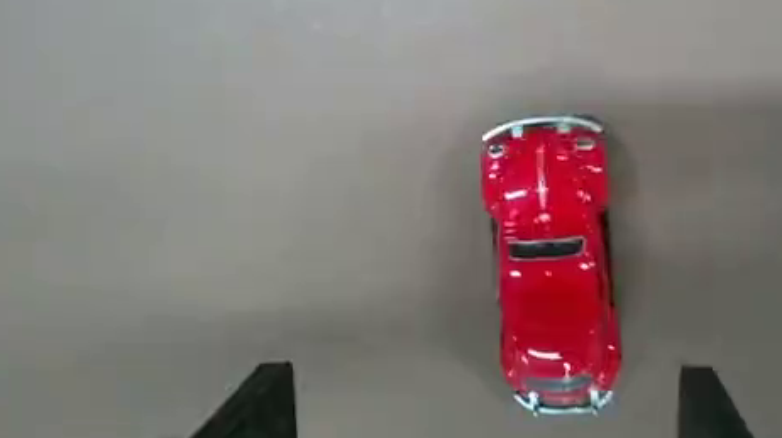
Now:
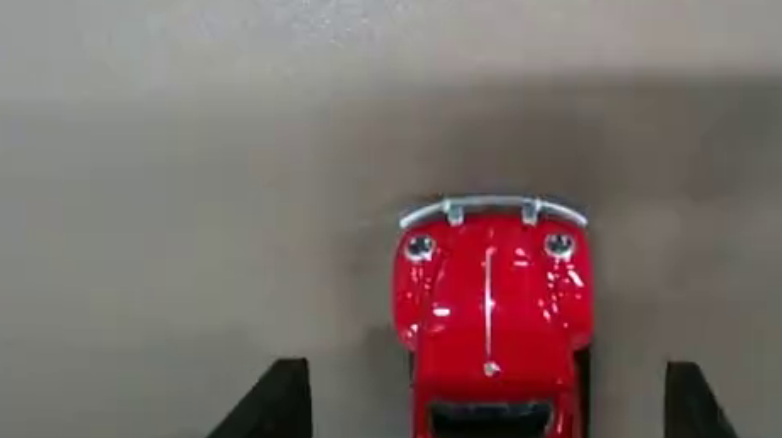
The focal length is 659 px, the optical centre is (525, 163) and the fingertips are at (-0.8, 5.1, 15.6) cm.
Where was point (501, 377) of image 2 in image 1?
[551, 223]
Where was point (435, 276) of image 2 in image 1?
[507, 166]
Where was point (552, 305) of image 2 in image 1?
[582, 181]
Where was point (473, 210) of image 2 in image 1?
[527, 127]
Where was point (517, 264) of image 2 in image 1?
[558, 158]
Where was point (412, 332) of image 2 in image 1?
[494, 200]
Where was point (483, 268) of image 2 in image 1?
[536, 160]
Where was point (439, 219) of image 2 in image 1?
[506, 134]
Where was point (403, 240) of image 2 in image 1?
[486, 147]
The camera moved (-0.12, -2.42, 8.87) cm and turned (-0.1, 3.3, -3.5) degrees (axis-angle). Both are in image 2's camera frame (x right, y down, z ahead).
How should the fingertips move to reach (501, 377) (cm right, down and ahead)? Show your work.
In image 1: (551, 223)
Lens distortion: small
Without the rotation = (551, 223) rotated by (0.1, -3.3, 3.5) degrees = (509, 222)
Shift in y = 222 − 377 = -155 px
Pixels from centre = 222 − 163 = 59 px
Depth = (focal length × move down − pixels from centre × move ahead) ÷ shift = (659 × (-2.42) − 59 × 8.87) ÷ (-155) = (-1594.78 − 523.33) ÷ (-155) = -2118.11 ÷ (-155) = 13.7 cm
Right of the camera = (x − centre x) × depth ÷ focal length = (501 − 525) × 13.7 ÷ 659 = -0.5 cm
Down from the camera = (y − centre y) × depth ÷ focal length = (377 − 163) × 13.7 ÷ 659 = 4.4 cm
Offset = (right, down, depth) − fingertips = (-0.5, 4.4, 13.7) − (-0.8, 5.1, 15.6) = (0.3, -0.7, -1.9) cm
Is that point where the fingertips would close? yes
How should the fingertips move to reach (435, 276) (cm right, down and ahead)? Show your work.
In image 1: (507, 166)
Lens distortion: small
Without the rotation = (507, 166) rotated by (0.1, -3.3, 3.5) degrees = (469, 163)
Shift in y = 163 − 276 = -113 px
Pixels from centre = 163 − 163 = 0 px
Depth = (focal length × move down − pixels from centre × move ahead) ÷ shift = (659 × (-2.42) − 0 × 8.87) ÷ (-113) = (-1594.78 − 0) ÷ (-113) = -1594.78 ÷ (-113) = 14.1 cm
Right of the camera = (x − centre x) × depth ÷ focal length = (435 − 525) × 14.1 ÷ 659 = -1.9 cm
Down from the camera = (y − centre y) × depth ÷ focal length = (276 − 163) × 14.1 ÷ 659 = 2.4 cm
Offset = (right, down, depth) − fingertips = (-1.9, 2.4, 14.1) − (-0.8, 5.1, 15.6) = (-1.1, -2.7, -1.5) cm
Is that point where the fingertips would close? no
